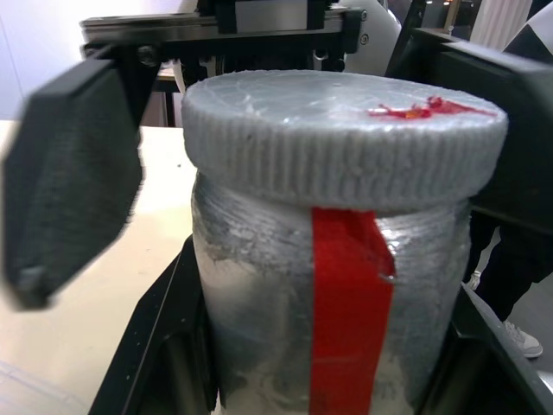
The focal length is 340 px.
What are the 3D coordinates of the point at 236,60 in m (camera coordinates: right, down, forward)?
(-0.012, -0.045, 0.103)

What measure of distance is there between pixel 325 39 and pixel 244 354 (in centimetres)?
9.3

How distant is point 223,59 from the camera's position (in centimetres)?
10.2

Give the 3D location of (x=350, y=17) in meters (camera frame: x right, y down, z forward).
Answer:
(0.023, -0.059, 0.104)

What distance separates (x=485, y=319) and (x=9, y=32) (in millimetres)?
1061

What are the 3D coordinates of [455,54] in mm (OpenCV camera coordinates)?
(37, -32, 69)

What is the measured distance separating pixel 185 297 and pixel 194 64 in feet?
0.23

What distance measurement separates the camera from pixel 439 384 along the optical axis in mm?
62

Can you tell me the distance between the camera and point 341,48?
0.11 meters

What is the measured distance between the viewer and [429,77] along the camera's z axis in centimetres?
7.6

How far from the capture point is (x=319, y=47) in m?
0.11

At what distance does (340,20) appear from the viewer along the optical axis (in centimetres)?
10.4

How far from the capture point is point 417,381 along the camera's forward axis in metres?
0.06

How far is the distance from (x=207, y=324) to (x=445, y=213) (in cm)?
4.6

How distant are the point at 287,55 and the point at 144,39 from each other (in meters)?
0.04

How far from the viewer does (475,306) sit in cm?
6.4

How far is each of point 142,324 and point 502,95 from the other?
0.08 metres

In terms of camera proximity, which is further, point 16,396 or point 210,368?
point 16,396

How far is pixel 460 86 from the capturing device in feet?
0.22

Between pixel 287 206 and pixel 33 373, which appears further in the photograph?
pixel 33 373
